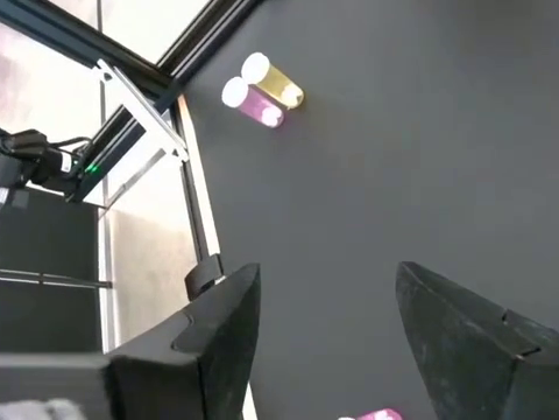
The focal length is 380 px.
| the surface at x=325, y=110 depth from viewpoint | 350 millimeters |
| the surface at x=422, y=40 range from camera | 302 millimeters |
| the surface at x=100, y=345 depth from viewpoint | 2028 millimeters |
| depth to the surface at x=455, y=103 | 271 millimeters |
| sensor-to-surface at x=441, y=338 distance | 79 millimeters |
| estimated depth of the surface at x=267, y=282 | 344 millimeters |
| the surface at x=34, y=345 distance from viewpoint | 1807 millimeters |
